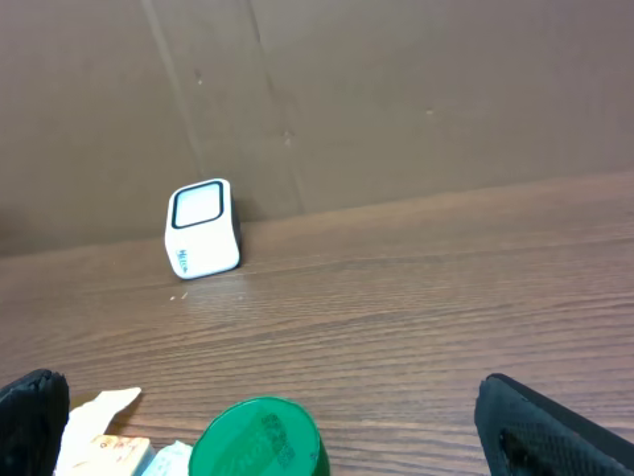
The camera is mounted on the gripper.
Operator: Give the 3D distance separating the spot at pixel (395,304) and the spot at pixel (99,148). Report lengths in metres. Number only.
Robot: 0.536
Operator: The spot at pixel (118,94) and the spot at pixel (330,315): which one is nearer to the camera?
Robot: spot at pixel (330,315)
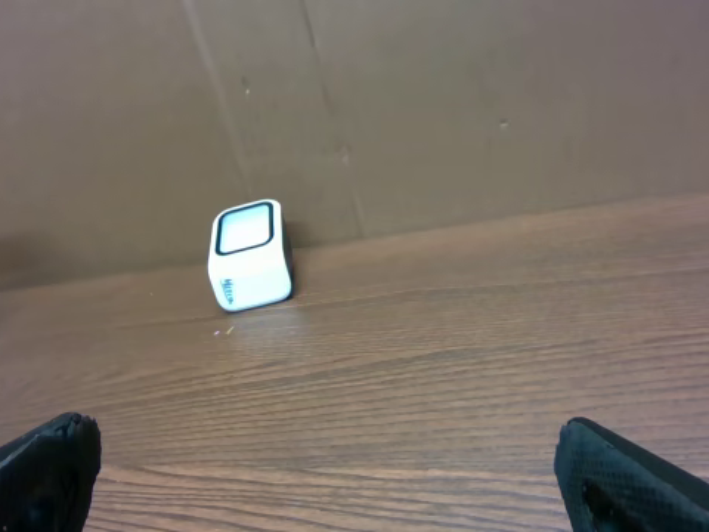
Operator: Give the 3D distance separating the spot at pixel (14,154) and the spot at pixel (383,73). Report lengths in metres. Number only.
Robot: 0.594
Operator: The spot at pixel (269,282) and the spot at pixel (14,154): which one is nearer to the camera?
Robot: spot at pixel (269,282)
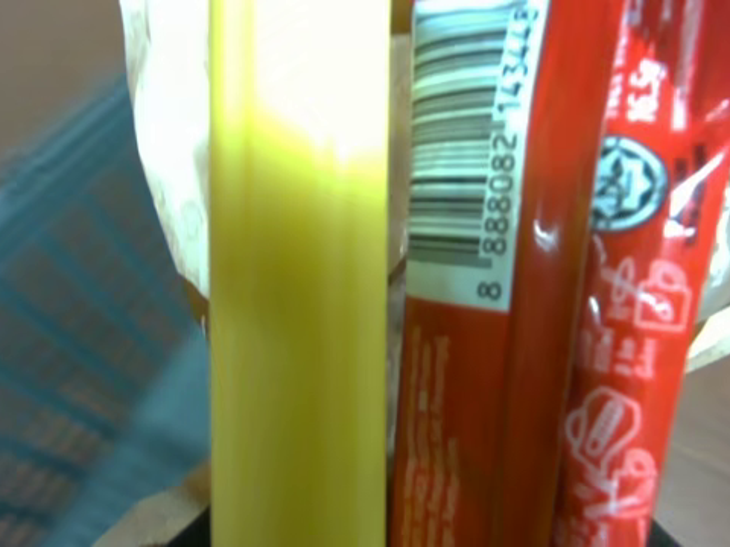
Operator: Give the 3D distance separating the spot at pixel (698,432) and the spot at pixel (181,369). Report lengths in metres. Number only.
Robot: 0.545
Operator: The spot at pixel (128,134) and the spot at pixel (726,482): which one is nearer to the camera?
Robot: spot at pixel (128,134)
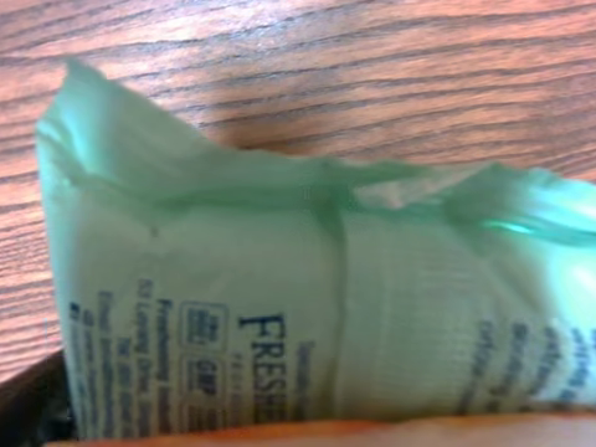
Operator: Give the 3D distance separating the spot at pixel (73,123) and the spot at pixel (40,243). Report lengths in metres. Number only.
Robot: 0.046
